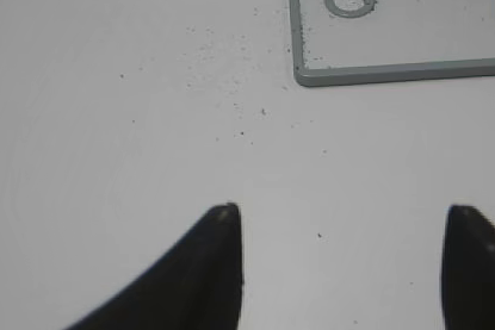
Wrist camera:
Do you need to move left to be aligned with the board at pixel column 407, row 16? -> No
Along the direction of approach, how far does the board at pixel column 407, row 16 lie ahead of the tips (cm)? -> 34.2 centimeters
